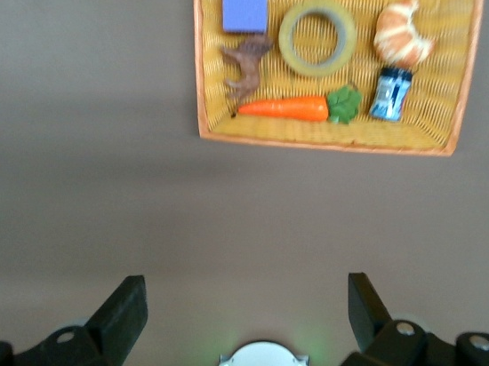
**Question:** Suppose the photo is turned upside down. Does the croissant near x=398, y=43 end up nearer the top than the carrot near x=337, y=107?
(A) no
(B) yes
**Answer:** A

**Question:** Rotating the picture 90 degrees counterclockwise, which would sit farther right, the tape or the carrot?
(A) the tape
(B) the carrot
**Answer:** B

**Question:** Would lifting the croissant straight up in the picture leave it on the left side of the image?
(A) no
(B) yes
**Answer:** A

**Question:** If the tape were pushed a little toward the left edge of the frame, would it get farther from the centre?
(A) yes
(B) no
**Answer:** B

**Question:** To grab the croissant from the side while staying clear of the tape, approach from its left or right side, camera's view?
(A) left
(B) right
**Answer:** B

**Question:** In an unaltered print of this photo, which half, right or left, should you tell a friend to check for the carrot?
(A) right
(B) left
**Answer:** A

